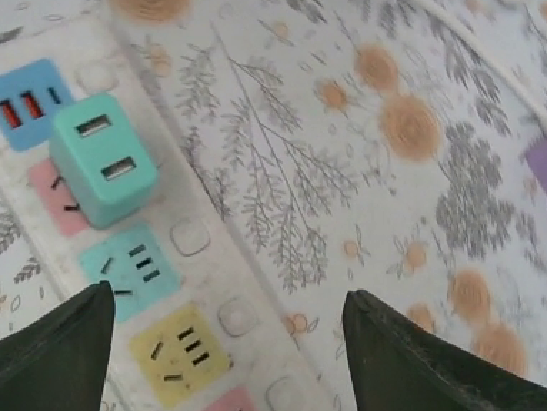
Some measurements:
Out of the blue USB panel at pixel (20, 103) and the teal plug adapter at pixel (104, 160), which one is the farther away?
blue USB panel
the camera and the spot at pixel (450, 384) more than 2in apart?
Yes.
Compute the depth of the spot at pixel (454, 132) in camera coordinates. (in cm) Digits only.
36.2
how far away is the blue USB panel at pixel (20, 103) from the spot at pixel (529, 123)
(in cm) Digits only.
31.8
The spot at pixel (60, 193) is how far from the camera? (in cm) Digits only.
23.4
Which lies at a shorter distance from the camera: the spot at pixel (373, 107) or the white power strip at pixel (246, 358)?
white power strip at pixel (246, 358)
